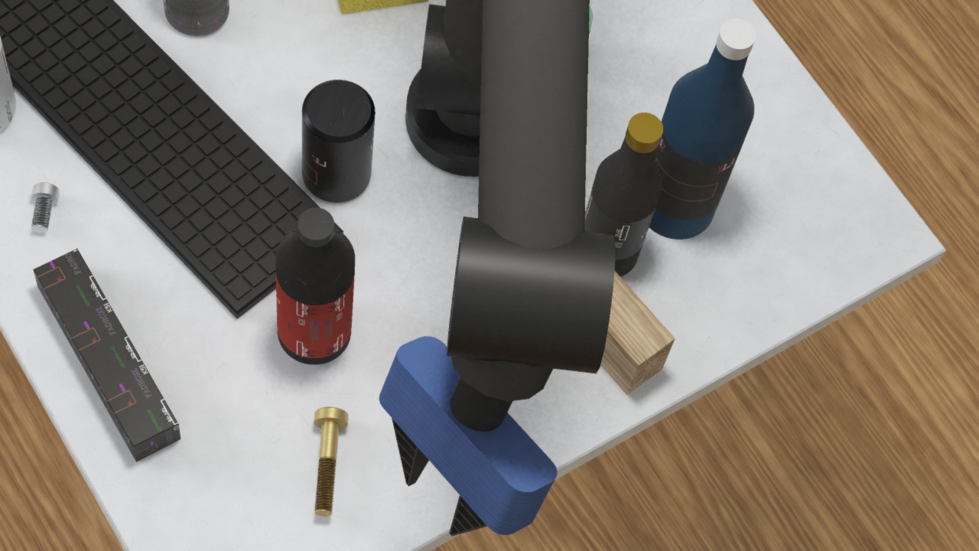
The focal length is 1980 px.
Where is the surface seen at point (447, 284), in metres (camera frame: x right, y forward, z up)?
(-0.040, 1.845, -0.008)

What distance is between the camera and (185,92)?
1891 millimetres

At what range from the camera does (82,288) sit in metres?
1.770

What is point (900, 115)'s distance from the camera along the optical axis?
288.2 cm

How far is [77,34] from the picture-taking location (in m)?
1.909

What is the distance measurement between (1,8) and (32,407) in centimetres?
79.4

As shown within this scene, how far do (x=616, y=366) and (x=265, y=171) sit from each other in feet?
1.241

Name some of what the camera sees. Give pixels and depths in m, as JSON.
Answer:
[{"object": "bottle", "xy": [314, 289], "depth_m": 1.661}]

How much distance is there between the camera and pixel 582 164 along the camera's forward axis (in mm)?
1353

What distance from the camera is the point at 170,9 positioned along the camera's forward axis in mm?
1907

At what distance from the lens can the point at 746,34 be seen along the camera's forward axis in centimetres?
163.4

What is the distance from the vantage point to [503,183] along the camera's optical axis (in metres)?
1.336

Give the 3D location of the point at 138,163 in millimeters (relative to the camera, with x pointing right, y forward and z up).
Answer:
(-329, 1854, 105)

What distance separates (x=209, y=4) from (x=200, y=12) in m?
0.013

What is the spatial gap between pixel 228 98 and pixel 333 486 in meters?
0.417

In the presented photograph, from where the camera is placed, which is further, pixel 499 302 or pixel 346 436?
pixel 346 436

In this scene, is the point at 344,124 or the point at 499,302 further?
the point at 344,124

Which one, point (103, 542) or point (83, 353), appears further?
point (103, 542)
